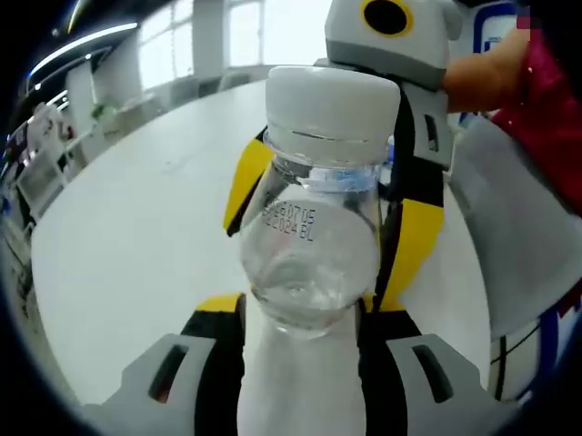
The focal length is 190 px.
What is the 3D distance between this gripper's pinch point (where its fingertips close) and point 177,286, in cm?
13.5

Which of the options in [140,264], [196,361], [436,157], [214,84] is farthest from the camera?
[214,84]

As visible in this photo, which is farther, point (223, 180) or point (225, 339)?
point (223, 180)

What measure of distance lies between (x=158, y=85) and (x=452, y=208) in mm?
4301

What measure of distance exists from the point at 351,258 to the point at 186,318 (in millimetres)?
171

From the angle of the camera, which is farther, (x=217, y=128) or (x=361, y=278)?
(x=217, y=128)

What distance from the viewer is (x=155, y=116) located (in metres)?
2.014

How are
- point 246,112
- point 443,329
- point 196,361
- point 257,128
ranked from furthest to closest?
point 246,112
point 257,128
point 443,329
point 196,361

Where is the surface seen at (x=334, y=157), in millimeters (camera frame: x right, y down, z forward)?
(11, -18, 59)

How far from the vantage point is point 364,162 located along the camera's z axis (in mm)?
61

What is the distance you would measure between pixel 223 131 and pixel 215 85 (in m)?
2.334

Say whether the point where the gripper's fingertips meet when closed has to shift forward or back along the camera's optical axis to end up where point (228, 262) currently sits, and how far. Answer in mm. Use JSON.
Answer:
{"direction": "forward", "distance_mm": 70}

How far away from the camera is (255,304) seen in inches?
6.41

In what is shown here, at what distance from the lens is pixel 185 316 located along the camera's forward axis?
0.144 meters

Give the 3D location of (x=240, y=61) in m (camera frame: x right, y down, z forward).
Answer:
(-0.811, -2.131, 1.995)

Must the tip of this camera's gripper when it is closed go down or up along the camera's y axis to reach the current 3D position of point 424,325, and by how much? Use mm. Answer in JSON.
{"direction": "down", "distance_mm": 65}

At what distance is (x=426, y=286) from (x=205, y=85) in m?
2.830

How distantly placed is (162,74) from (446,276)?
423.9cm

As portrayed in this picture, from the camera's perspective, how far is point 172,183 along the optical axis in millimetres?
294

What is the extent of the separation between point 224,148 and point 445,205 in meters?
0.467

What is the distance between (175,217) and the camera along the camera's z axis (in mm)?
236

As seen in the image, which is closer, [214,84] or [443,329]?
[443,329]

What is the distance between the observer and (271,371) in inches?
4.68

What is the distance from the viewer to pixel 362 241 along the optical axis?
0.222 feet

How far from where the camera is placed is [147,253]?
0.188m

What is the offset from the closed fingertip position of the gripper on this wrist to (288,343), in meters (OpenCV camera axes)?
(-0.006, 0.061, 0.014)

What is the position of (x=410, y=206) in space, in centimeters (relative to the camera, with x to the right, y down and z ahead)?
(5.4, -0.3, 8.3)
